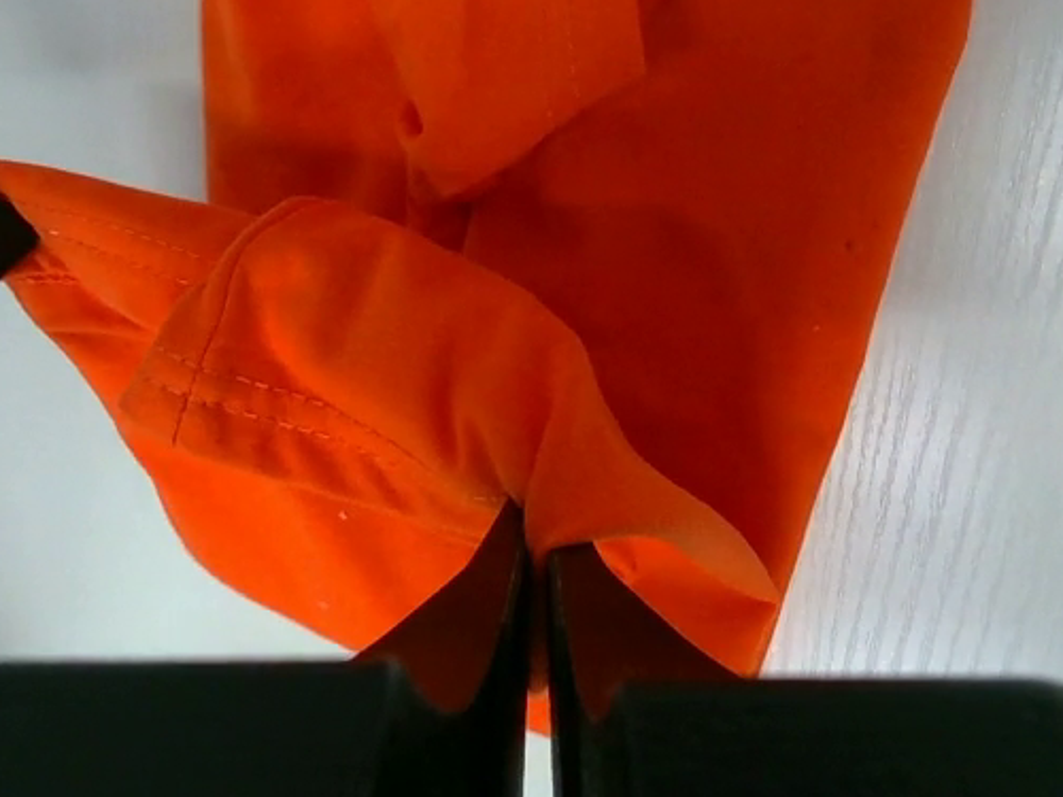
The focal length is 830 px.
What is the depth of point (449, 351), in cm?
14.9
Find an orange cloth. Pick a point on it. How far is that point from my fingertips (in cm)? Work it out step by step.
Where the fingertips would meet: pixel (543, 508), depth ≈ 14.9 cm
Orange cloth: pixel (564, 162), depth ≈ 20.5 cm
Ahead = object depth - fingertip depth = 20.5 - 14.9 = 5.6 cm
Right of the fingertips ≈ 0.5 cm
Down from the fingertips ≈ -7.9 cm
Straight-line distance = sqrt(ahead^2 + right^2 + down^2) = sqrt(5.6^2 + 0.5^2 + (-7.9)^2) = 9.7 cm
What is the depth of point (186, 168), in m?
0.264
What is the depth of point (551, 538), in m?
0.121
